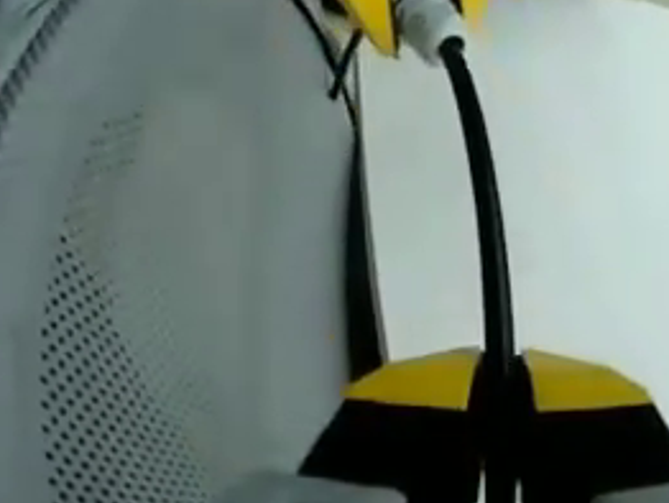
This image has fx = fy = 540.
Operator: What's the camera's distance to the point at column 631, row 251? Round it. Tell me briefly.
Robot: Roughly 39 cm from the viewpoint.
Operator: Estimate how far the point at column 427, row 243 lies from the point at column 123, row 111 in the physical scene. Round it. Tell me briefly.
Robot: About 25 cm, straight-line.
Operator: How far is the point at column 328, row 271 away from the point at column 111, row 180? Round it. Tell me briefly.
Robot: They're about 19 cm apart.
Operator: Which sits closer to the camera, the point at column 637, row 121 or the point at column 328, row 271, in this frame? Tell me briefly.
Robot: The point at column 328, row 271 sits closer.
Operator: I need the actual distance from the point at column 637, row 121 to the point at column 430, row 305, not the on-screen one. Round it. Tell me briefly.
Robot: They're about 31 cm apart.
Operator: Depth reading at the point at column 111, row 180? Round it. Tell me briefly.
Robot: Depth: 16 cm.
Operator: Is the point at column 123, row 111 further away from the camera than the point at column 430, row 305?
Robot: No
